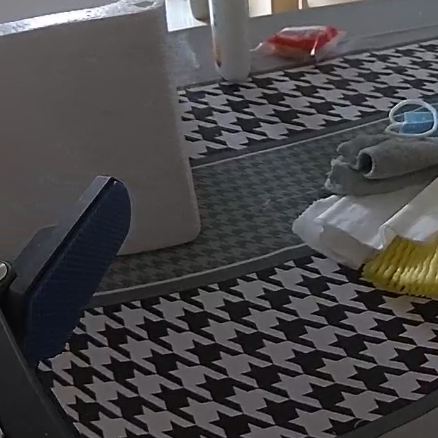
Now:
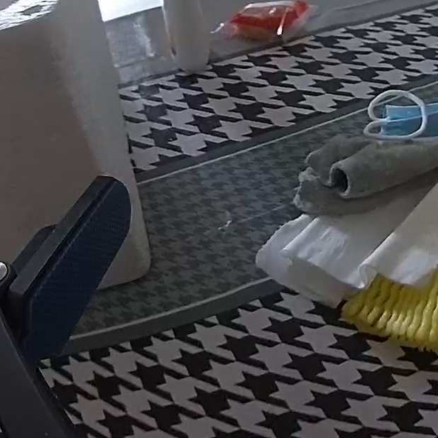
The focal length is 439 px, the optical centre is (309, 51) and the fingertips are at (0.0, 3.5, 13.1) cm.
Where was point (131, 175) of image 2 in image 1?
[186, 161]
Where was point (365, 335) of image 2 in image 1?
[381, 292]
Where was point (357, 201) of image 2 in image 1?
[379, 182]
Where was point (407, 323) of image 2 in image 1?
[417, 273]
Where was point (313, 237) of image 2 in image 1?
[341, 210]
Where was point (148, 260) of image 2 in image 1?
[198, 227]
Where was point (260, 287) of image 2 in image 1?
[295, 251]
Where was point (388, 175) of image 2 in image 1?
[405, 163]
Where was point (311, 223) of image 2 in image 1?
[340, 200]
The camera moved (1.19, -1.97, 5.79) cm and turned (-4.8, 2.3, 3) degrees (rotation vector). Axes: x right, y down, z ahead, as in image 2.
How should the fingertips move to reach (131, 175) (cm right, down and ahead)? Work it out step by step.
Same point in image 1: (186, 161)
Lens distortion: too large to triangulate
Estimated depth ≈ 25.6 cm
Right of the camera ≈ -11.4 cm
Down from the camera ≈ 7.9 cm
Offset = (right, down, depth) - fingertips = (-11.4, 7.9, 25.6) - (0.0, 3.5, 13.1) = (-11.4, 4.4, 12.5) cm
Between the fingers? no
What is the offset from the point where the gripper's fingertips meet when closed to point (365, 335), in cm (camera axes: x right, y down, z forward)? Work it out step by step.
Same point in image 1: (381, 292)
Lens distortion: too large to triangulate
Estimated depth ≈ 18.0 cm
Right of the camera ≈ 2.7 cm
Down from the camera ≈ 13.8 cm
Offset = (right, down, depth) - fingertips = (2.7, 13.8, 18.0) - (0.0, 3.5, 13.1) = (2.7, 10.3, 4.9) cm
Between the fingers? no
